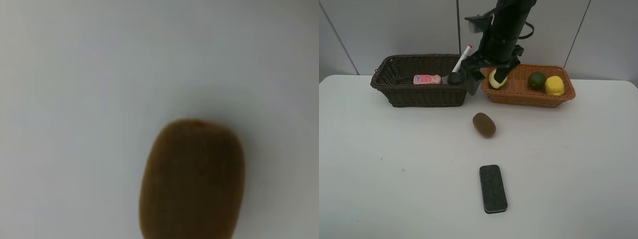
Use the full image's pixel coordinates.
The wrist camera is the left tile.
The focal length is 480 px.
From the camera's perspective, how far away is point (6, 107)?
0.29 meters

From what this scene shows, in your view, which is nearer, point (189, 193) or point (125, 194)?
point (189, 193)

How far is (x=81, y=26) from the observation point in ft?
0.92

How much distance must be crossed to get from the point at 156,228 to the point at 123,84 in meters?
0.09

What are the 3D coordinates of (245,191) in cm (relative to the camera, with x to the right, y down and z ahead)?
(5.0, 4.2, 28.0)

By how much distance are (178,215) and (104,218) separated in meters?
0.06

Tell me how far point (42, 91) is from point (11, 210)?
0.241 feet

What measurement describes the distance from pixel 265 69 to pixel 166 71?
56mm

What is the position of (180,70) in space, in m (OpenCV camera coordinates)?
(0.012, -0.028, 0.279)

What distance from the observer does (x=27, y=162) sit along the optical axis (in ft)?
0.94

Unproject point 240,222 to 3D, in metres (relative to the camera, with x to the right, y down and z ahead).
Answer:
(0.047, 0.060, 0.281)

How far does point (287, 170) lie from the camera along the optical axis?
27.8 cm

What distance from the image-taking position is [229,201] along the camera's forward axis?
250mm

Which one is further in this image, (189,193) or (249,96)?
(249,96)

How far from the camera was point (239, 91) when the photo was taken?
278 millimetres

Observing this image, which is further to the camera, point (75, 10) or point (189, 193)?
point (75, 10)

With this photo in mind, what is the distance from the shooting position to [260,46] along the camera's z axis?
0.28m

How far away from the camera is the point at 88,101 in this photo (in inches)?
11.15

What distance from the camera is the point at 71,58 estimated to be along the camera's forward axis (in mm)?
282

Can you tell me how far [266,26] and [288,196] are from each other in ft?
0.32

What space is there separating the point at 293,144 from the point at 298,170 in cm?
1.5
